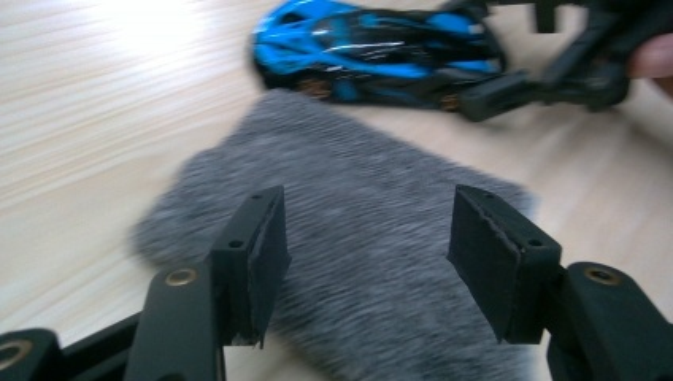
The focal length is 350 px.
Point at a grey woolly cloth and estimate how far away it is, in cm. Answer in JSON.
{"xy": [376, 313], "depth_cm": 13.6}
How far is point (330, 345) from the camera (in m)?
0.130
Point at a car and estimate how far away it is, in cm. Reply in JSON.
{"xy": [346, 53], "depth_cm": 18.7}
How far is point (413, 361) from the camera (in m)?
0.132
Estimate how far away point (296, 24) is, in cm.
19.5
